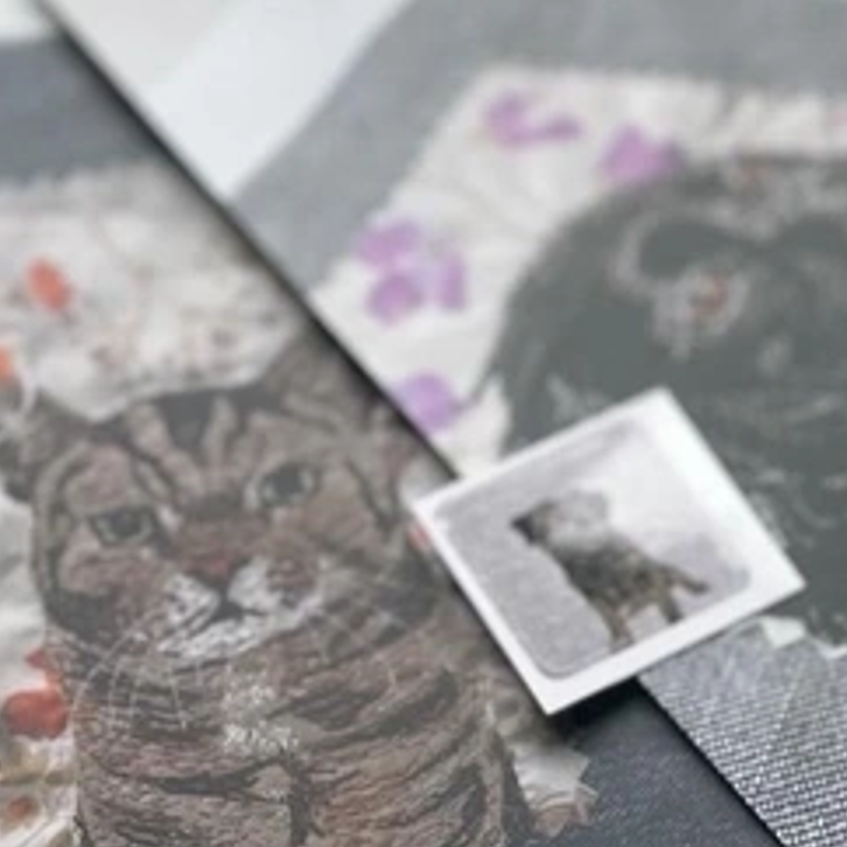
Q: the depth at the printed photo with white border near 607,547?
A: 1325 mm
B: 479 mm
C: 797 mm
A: B
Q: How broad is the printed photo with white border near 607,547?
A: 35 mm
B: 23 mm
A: A
